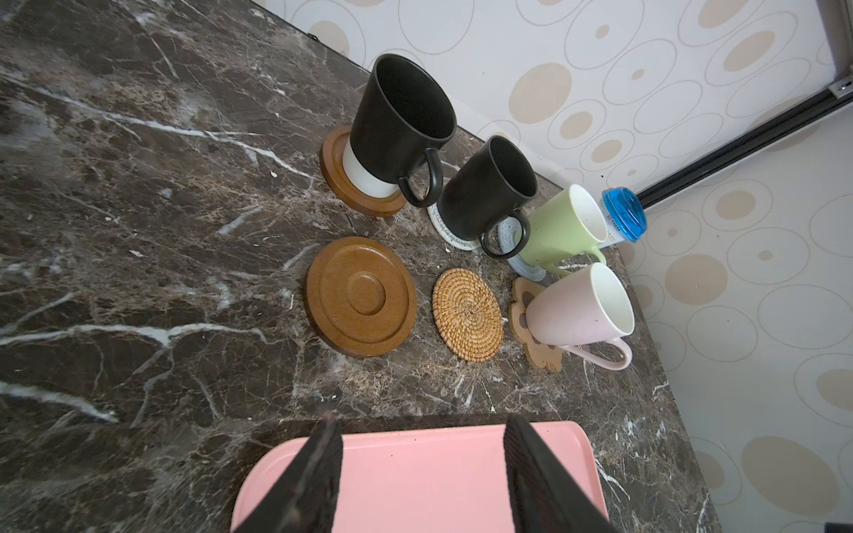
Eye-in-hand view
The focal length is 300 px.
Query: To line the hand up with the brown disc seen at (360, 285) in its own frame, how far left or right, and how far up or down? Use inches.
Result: left: 2.2 in and down: 2.1 in
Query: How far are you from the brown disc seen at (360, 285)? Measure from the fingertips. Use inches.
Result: about 7.9 in
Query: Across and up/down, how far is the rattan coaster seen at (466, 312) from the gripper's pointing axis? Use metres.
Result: right: 0.054 m and down: 0.113 m
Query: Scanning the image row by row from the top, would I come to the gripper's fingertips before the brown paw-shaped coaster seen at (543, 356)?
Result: no
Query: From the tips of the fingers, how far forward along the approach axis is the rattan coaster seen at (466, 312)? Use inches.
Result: about 9.0 in
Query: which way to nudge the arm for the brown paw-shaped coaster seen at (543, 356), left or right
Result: right
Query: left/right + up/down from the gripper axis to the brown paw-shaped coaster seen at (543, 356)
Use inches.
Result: right: 6.4 in and down: 7.4 in
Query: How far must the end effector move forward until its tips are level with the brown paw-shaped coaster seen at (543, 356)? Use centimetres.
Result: about 24.1 cm
